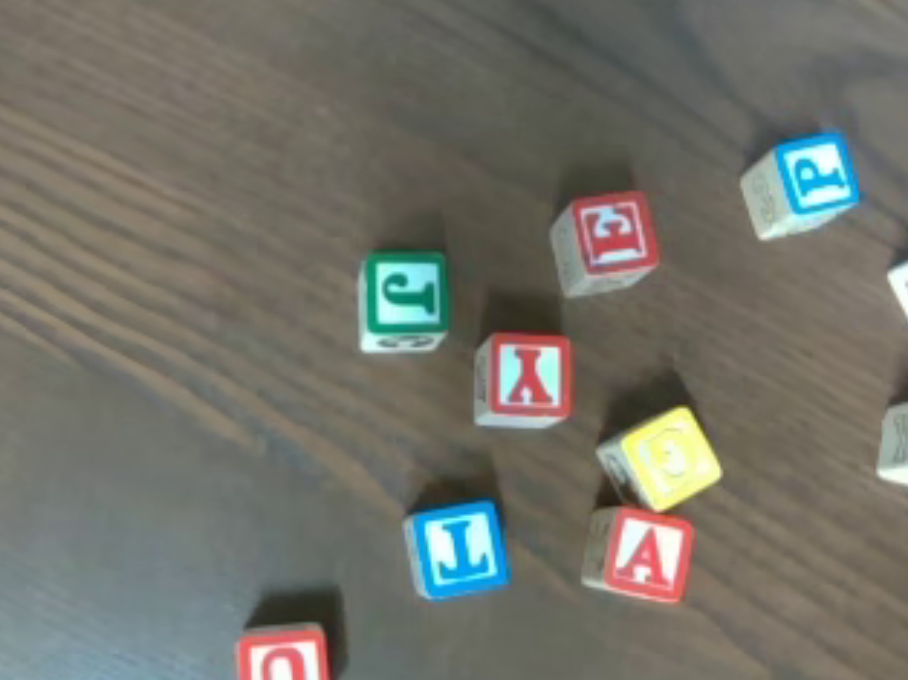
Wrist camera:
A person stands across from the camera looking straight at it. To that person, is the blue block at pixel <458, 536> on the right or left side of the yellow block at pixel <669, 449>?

right

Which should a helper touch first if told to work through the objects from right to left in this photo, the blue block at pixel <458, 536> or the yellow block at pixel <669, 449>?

the yellow block

